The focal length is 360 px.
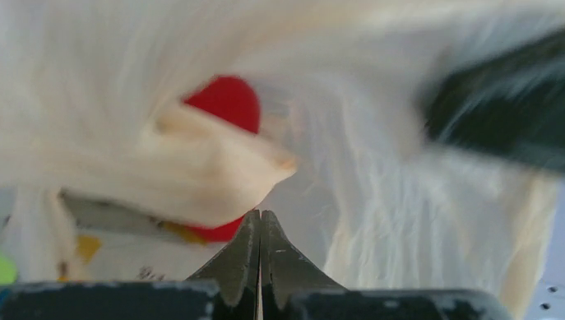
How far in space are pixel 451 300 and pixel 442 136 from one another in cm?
3.2

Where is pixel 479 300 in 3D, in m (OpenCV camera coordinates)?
(0.018, 0.013, 0.033)

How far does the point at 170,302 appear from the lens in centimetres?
3.2

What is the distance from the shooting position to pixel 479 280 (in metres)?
0.332

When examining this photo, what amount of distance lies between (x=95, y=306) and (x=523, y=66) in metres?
0.061

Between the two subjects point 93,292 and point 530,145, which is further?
point 530,145

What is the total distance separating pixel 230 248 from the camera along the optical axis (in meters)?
0.099

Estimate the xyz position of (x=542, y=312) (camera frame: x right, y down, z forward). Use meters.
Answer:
(0.234, 0.137, 0.323)

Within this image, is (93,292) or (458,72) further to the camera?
(458,72)

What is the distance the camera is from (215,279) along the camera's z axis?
7.8 centimetres

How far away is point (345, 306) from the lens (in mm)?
32

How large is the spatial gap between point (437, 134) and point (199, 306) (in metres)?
0.046

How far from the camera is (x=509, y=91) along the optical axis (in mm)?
52

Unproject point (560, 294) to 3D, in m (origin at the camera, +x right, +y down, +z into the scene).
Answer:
(0.254, 0.123, 0.330)

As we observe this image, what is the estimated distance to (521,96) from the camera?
52 mm

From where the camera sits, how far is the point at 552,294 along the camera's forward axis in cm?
33.2

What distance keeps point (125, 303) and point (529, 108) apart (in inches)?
2.29

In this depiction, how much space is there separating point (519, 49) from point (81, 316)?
0.216 feet

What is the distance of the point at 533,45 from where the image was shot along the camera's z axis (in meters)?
0.054
